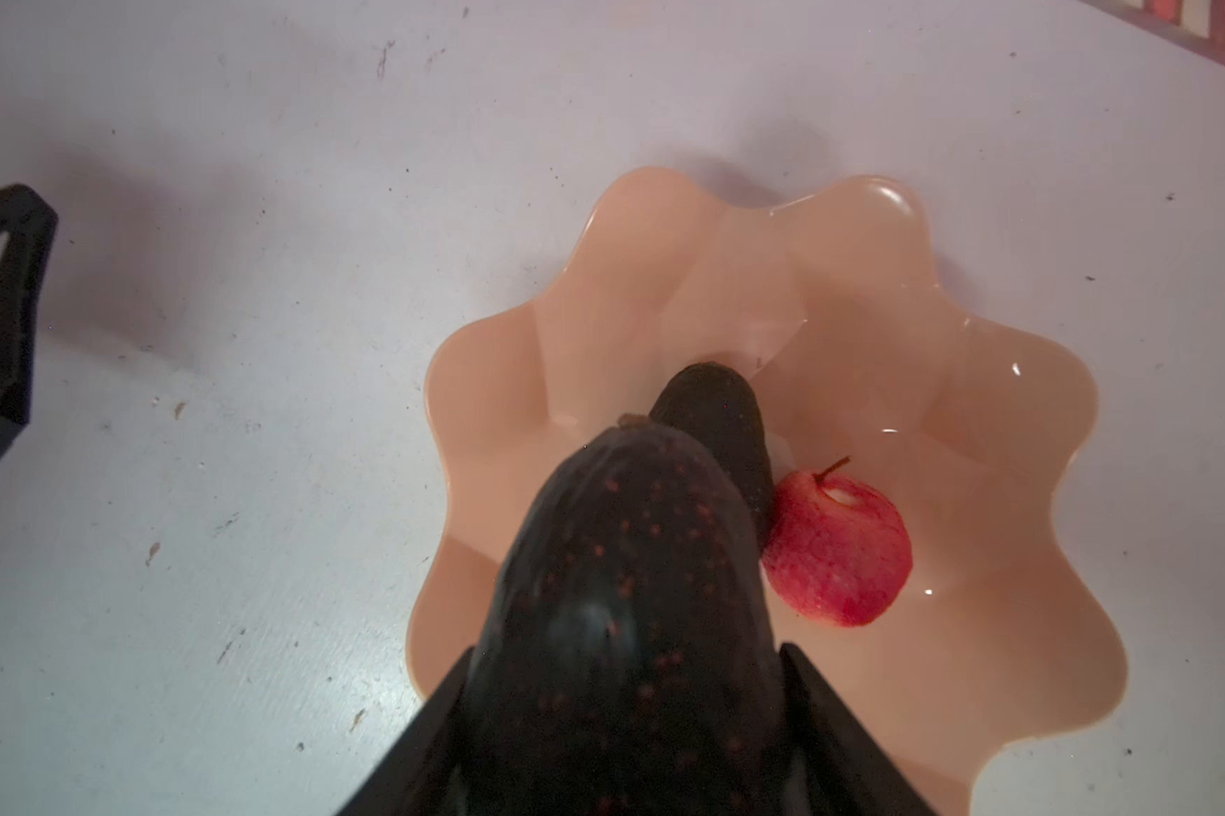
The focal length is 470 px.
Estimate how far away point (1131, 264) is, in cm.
24.5
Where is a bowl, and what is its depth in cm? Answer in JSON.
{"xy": [999, 391], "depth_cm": 18.6}
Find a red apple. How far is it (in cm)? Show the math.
Location: (838, 549)
Endpoints: (781, 597), (883, 496)
Size in the image = √((883 - 781)² + (597 - 496)²) = 144 px
Real size ≈ 5.4 cm
Distance from the camera = focal length × real size / size in the image = 470 × 5.4 / 144 = 17.6 cm
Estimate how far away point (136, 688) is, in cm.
21.3
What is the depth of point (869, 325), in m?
0.202
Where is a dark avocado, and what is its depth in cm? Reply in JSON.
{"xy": [627, 603], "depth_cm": 6.2}
